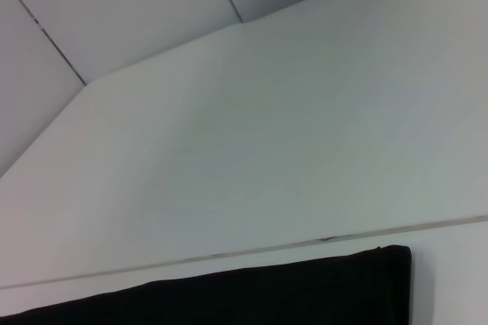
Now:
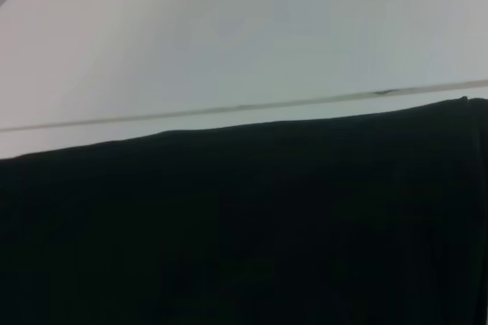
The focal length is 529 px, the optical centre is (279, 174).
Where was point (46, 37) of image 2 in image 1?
[50, 196]
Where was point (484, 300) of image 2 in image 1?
out of view
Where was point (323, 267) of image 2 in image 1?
out of view
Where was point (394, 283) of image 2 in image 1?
out of view
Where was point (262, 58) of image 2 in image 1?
[231, 210]
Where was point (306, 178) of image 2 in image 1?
[263, 320]
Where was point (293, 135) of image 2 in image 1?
[254, 281]
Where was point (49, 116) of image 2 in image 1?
[49, 272]
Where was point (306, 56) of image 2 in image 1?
[266, 208]
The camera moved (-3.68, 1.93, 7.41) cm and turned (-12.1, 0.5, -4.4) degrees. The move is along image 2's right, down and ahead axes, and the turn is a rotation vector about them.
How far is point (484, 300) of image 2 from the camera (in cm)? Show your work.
Same point in image 1: out of view, so can't triangulate
Estimated depth ≈ 24.2 cm
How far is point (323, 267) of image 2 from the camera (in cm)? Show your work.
Same point in image 1: out of view, so can't triangulate
Estimated depth ≈ 28.2 cm
